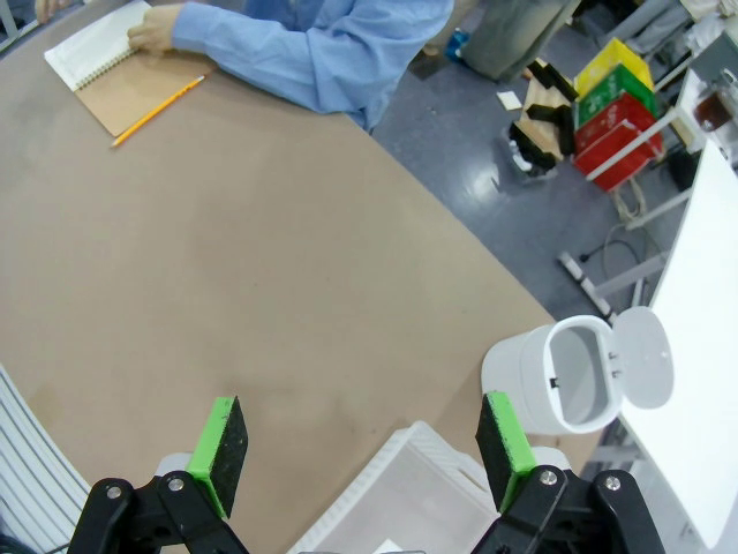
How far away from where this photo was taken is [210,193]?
19.95 inches

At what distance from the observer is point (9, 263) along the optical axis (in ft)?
1.324

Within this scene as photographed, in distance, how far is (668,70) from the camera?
8.039ft

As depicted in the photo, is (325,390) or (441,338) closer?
(325,390)

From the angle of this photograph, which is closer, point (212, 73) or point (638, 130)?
point (212, 73)

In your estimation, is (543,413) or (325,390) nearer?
(543,413)

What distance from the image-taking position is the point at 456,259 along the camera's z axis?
1.890ft

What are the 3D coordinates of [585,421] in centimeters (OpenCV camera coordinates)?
(26.0, 16.0, 44.1)

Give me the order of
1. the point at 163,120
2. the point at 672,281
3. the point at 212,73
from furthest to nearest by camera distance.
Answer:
the point at 672,281
the point at 212,73
the point at 163,120

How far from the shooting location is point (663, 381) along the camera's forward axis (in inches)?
13.94

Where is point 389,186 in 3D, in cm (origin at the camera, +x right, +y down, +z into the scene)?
(2.9, -14.4, 58.0)

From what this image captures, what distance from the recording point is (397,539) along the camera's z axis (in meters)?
0.447

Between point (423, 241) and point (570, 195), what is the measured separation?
1714 mm

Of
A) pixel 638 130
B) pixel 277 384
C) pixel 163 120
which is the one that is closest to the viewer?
pixel 277 384

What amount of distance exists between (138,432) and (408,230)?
42.8cm

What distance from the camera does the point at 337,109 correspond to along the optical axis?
0.583 meters

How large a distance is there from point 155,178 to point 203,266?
0.145m

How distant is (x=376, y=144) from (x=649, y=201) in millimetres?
2376

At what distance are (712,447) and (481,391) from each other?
25.57 inches

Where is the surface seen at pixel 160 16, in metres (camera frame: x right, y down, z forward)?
(-0.311, -0.407, 0.479)

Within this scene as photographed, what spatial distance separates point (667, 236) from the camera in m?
2.143

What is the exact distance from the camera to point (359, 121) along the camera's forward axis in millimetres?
680

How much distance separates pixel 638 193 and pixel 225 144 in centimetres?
243.8
